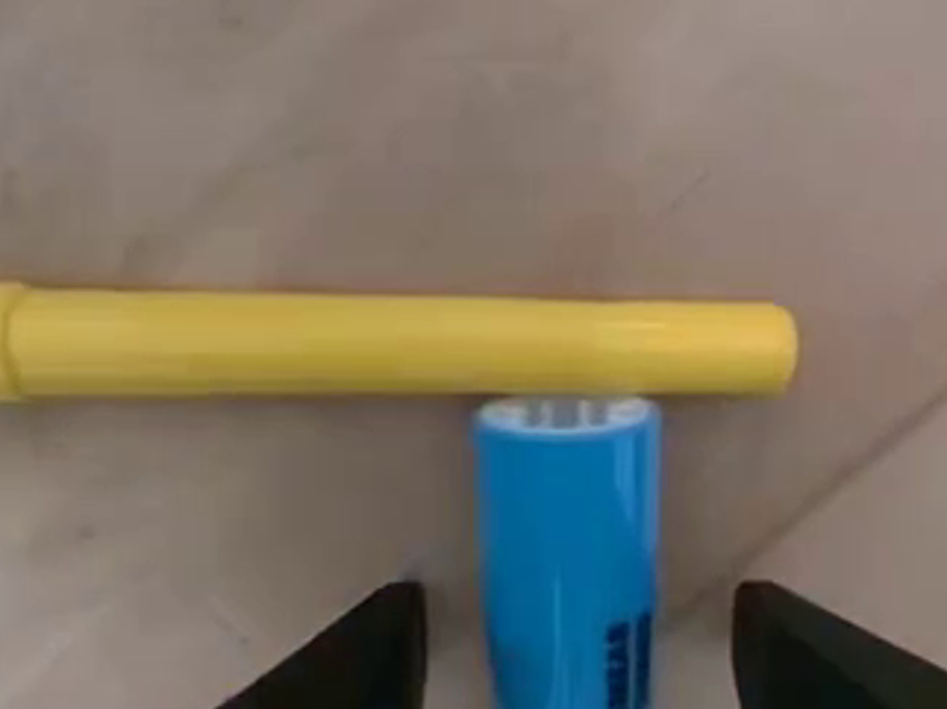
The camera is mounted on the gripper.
With the blue marker at (569, 663) as the reference, is the yellow marker at (166, 348) down or up on screen?
(a) down (b) up
-> b
What lateral direction should the gripper take to retreat from the yellow marker at (166, 348)?
(a) left (b) right
-> b
Going by the photo, to move the blue marker at (569, 663) to where the yellow marker at (166, 348) is, would you go right or left?
(a) left (b) right
-> a
